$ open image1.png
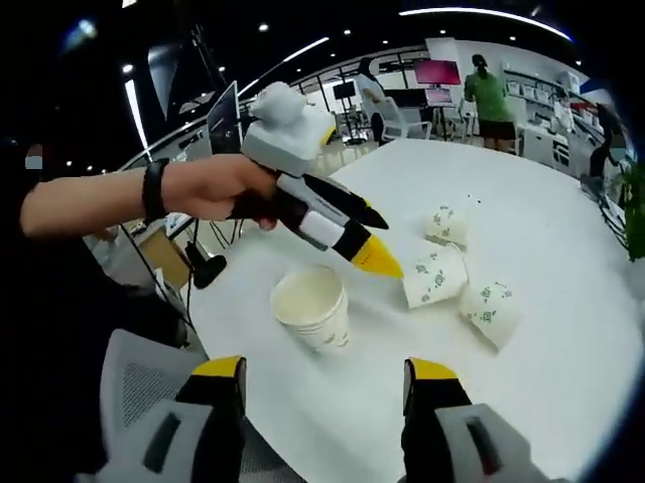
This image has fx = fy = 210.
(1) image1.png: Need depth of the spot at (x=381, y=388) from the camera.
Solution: 19.6 centimeters
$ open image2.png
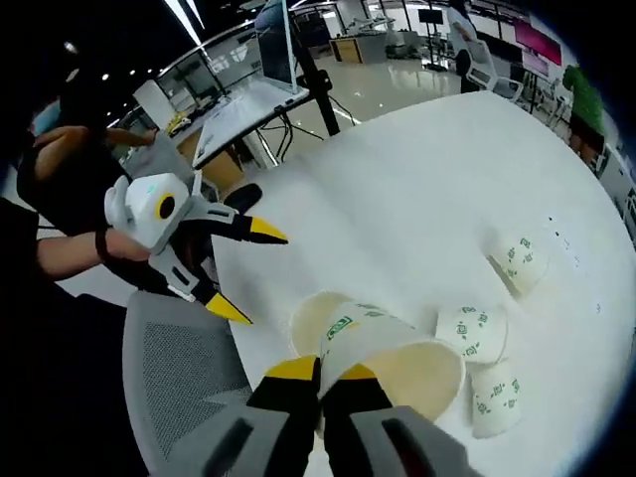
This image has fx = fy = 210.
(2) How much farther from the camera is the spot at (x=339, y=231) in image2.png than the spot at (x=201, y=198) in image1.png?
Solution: 15.8 centimeters
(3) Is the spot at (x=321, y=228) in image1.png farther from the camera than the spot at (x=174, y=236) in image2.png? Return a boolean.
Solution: false
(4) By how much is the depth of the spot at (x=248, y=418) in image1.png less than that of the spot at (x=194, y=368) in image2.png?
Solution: 3.6 centimeters
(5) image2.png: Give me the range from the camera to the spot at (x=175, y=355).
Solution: 22.1 centimeters
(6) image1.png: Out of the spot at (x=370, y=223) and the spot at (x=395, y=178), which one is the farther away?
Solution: the spot at (x=395, y=178)
